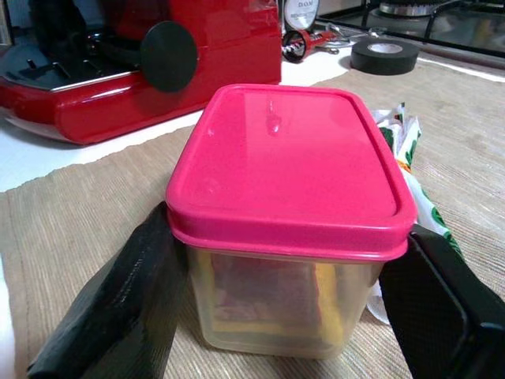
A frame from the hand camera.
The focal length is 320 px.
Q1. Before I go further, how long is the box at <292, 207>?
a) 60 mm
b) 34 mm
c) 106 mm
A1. c

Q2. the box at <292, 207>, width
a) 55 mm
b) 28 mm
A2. a

